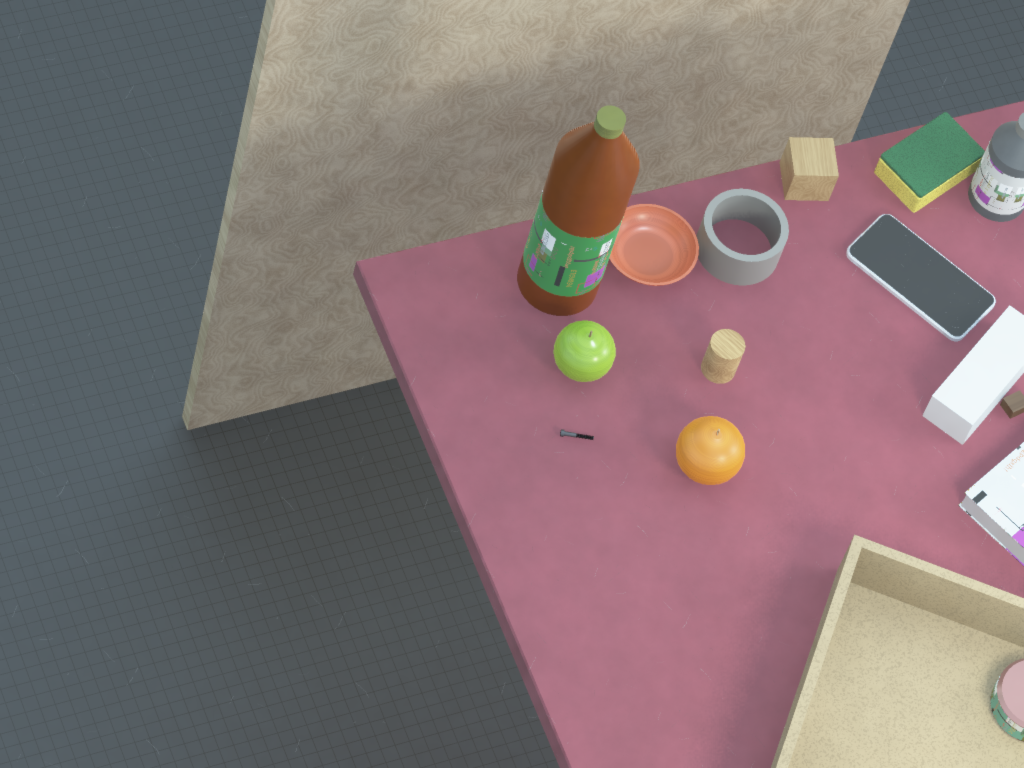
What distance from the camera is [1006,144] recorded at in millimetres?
4710

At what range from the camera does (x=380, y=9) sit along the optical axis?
4744 millimetres

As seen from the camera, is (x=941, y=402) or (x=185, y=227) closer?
(x=941, y=402)

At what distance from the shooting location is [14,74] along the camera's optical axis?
5652 mm

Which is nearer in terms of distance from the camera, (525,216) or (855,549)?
(855,549)

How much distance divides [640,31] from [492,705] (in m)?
0.865

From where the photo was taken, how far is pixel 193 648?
5.272 m

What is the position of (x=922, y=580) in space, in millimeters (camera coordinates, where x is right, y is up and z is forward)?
(421, -201, 4483)

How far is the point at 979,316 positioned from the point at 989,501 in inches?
9.50

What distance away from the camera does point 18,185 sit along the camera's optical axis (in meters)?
5.567

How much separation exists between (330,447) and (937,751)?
4.047ft

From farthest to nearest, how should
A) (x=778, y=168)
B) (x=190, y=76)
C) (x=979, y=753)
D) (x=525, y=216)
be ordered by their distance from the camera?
(x=190, y=76) → (x=525, y=216) → (x=778, y=168) → (x=979, y=753)

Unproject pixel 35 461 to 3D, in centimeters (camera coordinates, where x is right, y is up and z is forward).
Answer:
(-58.4, -9.5, 536.7)

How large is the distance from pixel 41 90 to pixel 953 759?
69.74 inches

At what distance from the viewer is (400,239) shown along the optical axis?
17.082 feet

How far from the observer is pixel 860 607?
14.818 ft

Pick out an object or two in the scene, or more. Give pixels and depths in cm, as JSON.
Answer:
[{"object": "block", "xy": [809, 169], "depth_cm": 473.2}, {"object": "bottle", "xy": [579, 215], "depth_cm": 447.7}]

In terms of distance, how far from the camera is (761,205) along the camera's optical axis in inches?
185.40
